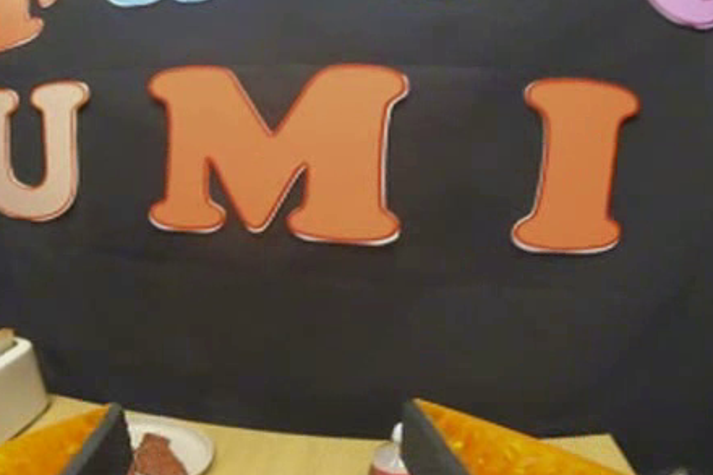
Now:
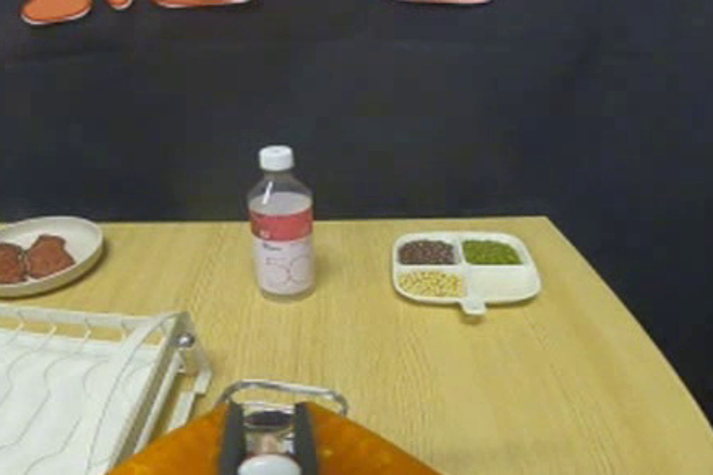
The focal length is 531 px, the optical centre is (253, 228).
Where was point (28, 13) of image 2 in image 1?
[156, 216]
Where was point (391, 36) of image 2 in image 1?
[511, 284]
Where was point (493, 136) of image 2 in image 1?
[582, 375]
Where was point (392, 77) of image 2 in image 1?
[505, 321]
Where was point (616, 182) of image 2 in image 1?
[679, 407]
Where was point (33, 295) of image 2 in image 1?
out of view
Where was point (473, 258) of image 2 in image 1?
out of view
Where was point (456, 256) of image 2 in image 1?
out of view
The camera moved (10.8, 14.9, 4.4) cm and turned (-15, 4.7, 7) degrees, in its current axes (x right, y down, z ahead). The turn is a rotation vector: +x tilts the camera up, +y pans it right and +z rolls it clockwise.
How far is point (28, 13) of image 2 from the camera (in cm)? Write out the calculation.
Match in image 1: (156, 216)
Lens distortion: too large to triangulate
Depth ≈ 65.1 cm
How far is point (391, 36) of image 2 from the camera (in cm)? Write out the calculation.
Match in image 1: (511, 284)
Lens distortion: too large to triangulate
Depth ≈ 60.5 cm
